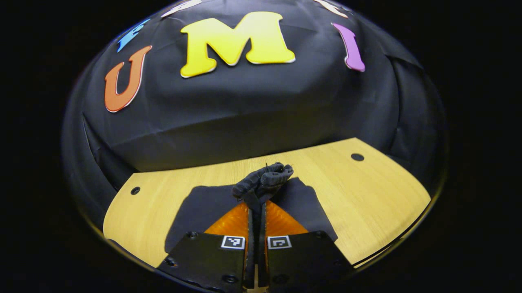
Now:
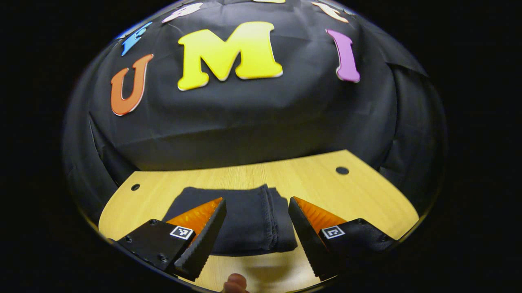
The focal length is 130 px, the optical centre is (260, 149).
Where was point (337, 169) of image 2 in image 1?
[353, 156]
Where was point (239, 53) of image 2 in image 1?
[249, 38]
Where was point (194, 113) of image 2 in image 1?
[200, 101]
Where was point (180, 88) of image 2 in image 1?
[183, 75]
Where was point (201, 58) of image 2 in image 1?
[208, 44]
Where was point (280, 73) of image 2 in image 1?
[293, 59]
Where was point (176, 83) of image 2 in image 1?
[178, 70]
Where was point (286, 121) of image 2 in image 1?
[300, 107]
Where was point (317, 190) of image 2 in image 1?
[339, 178]
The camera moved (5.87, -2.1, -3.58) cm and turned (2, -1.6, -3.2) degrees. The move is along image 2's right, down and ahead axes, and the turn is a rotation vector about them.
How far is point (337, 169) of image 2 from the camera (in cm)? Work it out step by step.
In image 1: (353, 156)
Lens distortion: too large to triangulate
Depth ≈ 40.6 cm
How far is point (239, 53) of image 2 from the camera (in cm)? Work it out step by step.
In image 1: (249, 38)
Lens distortion: too large to triangulate
Depth ≈ 29.5 cm
